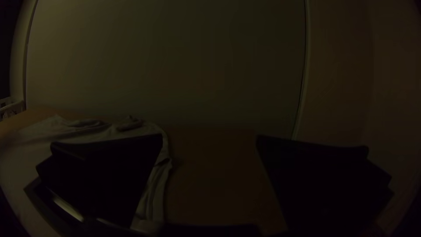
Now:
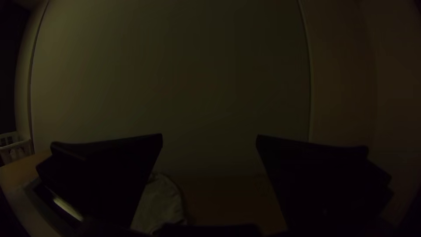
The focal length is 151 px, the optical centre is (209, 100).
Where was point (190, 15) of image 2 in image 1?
out of view
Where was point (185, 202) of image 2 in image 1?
[171, 145]
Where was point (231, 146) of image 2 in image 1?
[223, 98]
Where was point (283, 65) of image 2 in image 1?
[281, 29]
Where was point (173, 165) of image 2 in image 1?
[162, 112]
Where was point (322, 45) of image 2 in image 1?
[322, 21]
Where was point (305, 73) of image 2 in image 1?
[302, 42]
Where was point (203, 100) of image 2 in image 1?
[199, 48]
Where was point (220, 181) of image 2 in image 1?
[209, 131]
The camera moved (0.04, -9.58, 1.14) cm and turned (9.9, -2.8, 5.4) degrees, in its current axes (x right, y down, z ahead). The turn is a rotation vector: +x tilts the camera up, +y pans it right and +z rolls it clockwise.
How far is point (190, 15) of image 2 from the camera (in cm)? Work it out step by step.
In image 1: out of view, so can't triangulate
Depth by eye ≈ 56.2 cm
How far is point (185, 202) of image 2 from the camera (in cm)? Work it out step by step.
In image 1: (171, 145)
Lens distortion: too large to triangulate
Depth by eye ≈ 36.2 cm
